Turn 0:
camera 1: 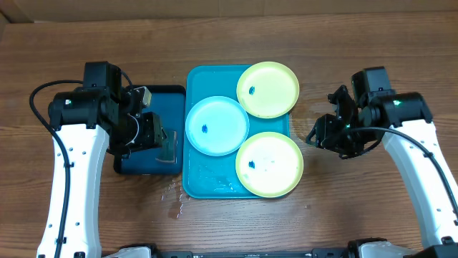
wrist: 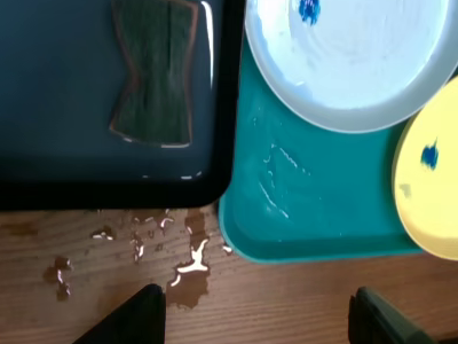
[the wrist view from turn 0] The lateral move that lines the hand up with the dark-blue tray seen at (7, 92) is 16 cm to the left.
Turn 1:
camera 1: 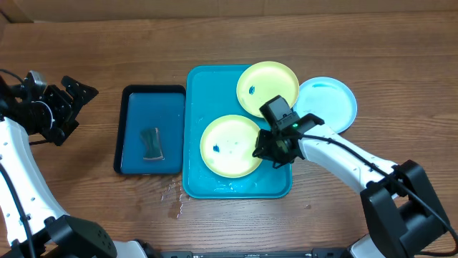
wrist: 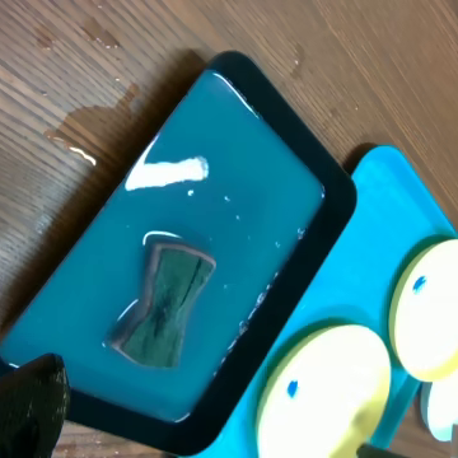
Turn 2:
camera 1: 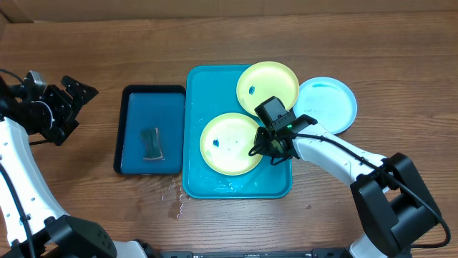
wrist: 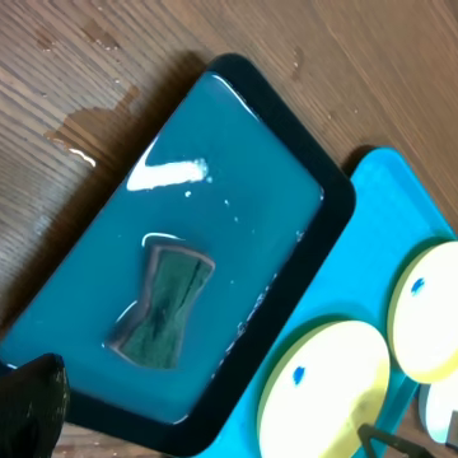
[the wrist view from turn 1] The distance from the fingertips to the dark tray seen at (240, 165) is 27 cm.
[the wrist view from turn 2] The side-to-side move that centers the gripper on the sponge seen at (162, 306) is 8 cm to the left.
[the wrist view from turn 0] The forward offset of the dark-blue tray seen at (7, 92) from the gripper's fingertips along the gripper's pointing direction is 16 cm.
